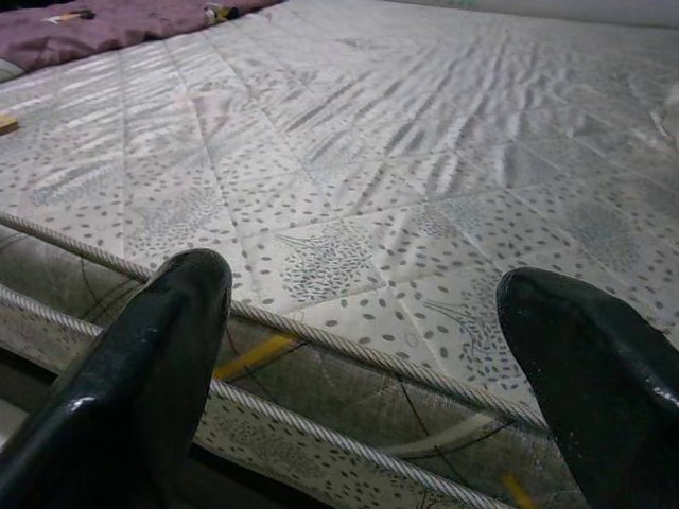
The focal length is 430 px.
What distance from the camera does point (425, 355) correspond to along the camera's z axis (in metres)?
0.294

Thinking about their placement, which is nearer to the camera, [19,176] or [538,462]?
[538,462]

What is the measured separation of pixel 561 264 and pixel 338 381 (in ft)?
0.731

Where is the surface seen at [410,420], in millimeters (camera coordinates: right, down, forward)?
(45, 111, 282)

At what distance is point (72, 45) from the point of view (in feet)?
2.676

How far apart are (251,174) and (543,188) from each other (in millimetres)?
326

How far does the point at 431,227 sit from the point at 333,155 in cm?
17.3

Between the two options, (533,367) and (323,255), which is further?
(323,255)

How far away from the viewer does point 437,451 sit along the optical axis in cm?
27.9

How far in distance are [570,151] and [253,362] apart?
19.08 inches

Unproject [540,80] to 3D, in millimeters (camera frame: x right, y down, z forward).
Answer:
(366, -318, 787)

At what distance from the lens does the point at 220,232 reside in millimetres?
395

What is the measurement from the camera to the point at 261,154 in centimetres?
51.7

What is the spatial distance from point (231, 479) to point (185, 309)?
447mm

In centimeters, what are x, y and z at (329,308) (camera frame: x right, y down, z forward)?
(-1.0, 4.2, 32.3)

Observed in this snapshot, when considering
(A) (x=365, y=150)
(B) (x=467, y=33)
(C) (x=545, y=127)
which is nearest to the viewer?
(A) (x=365, y=150)

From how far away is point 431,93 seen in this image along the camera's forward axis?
0.702m

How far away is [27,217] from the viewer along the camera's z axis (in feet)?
1.355

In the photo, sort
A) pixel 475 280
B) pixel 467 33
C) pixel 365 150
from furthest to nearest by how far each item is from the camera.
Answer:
pixel 467 33, pixel 365 150, pixel 475 280

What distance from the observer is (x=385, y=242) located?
1.270ft

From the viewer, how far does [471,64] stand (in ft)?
2.784

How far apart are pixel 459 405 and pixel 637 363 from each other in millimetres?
227

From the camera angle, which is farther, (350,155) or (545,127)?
(545,127)
